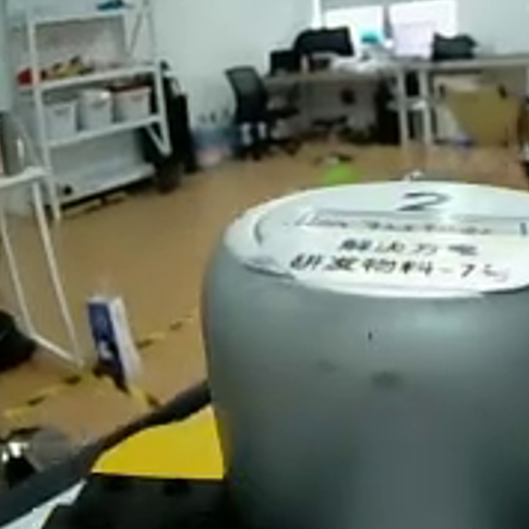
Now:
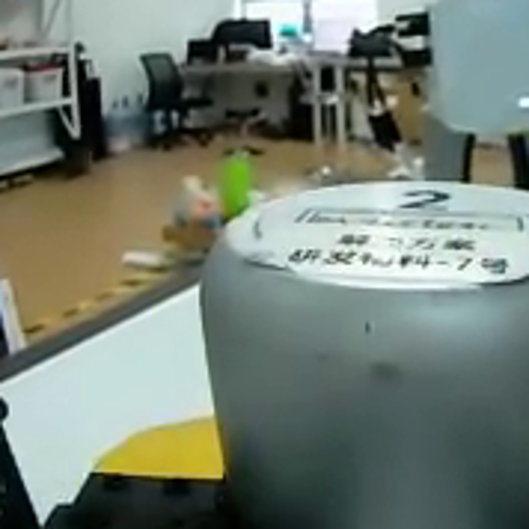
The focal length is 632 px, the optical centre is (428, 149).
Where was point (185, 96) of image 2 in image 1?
[271, 107]
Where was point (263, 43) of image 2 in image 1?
[344, 50]
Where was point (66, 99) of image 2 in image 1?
[154, 117]
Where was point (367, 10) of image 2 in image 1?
[446, 12]
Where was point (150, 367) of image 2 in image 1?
hidden
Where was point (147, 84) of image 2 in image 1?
[233, 98]
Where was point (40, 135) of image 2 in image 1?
[129, 153]
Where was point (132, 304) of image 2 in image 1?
hidden
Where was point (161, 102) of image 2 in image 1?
[248, 114]
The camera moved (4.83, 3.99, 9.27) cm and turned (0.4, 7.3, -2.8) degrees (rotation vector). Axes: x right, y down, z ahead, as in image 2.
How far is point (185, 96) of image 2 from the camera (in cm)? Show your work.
Match in image 1: (271, 107)
Lens distortion: too large to triangulate
Estimated depth: about 558.7 cm
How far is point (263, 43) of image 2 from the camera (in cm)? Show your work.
Match in image 1: (344, 50)
Lens distortion: too large to triangulate
Estimated depth: about 560.0 cm
